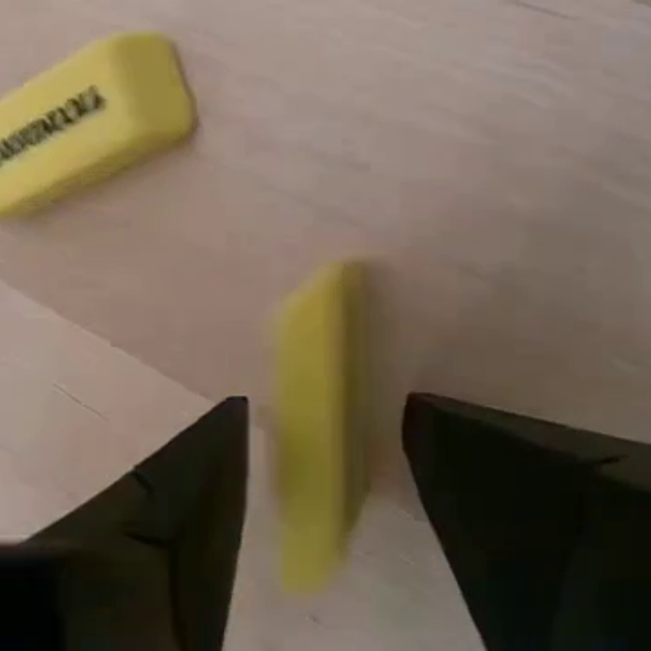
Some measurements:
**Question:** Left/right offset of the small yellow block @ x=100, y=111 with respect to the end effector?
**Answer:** Estimate: 0.045 m left.

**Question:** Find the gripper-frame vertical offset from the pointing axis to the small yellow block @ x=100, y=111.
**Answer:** Move the gripper 0.054 m up.

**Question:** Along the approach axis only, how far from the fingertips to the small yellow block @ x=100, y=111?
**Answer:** The small yellow block @ x=100, y=111: 0.023 m.

